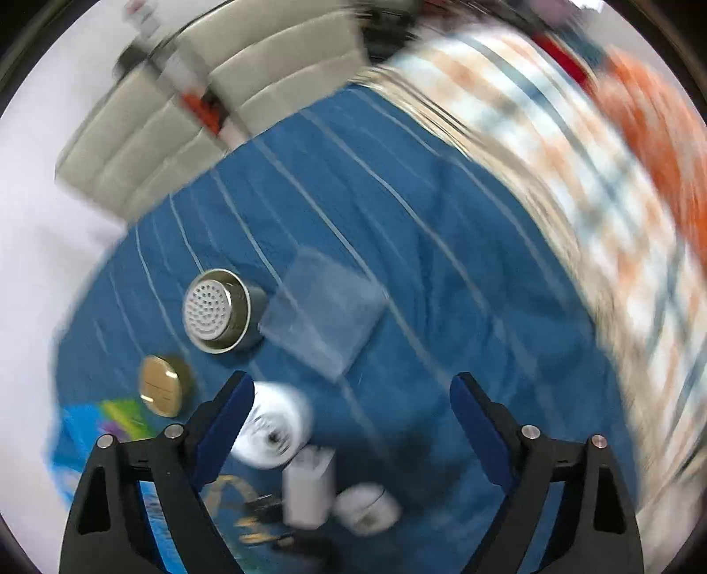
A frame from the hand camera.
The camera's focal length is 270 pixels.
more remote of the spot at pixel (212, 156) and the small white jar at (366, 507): the spot at pixel (212, 156)
